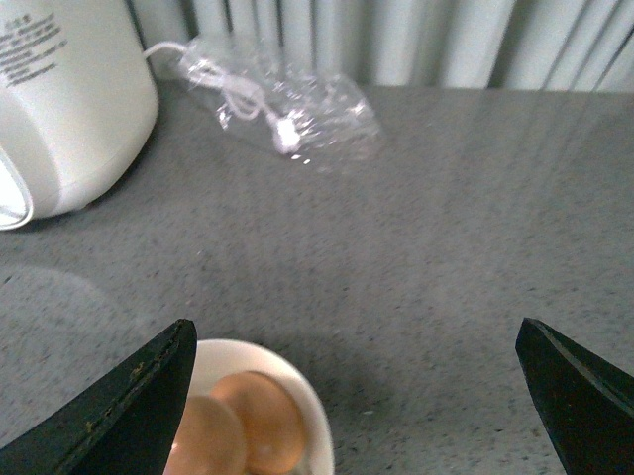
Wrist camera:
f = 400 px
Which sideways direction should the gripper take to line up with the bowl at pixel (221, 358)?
left

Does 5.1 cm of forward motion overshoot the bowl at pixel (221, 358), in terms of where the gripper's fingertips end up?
no

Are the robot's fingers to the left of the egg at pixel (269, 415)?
no

